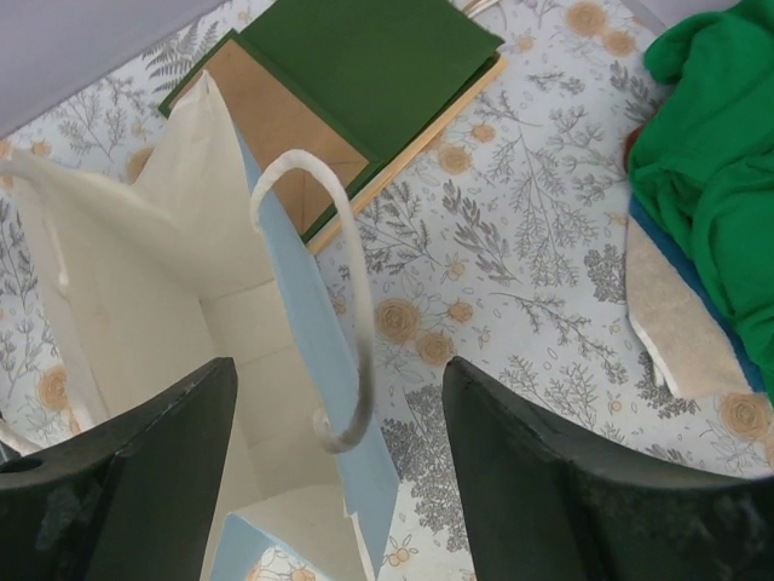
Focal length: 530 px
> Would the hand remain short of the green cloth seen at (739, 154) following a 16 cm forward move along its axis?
yep
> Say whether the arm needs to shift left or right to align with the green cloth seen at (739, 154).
right
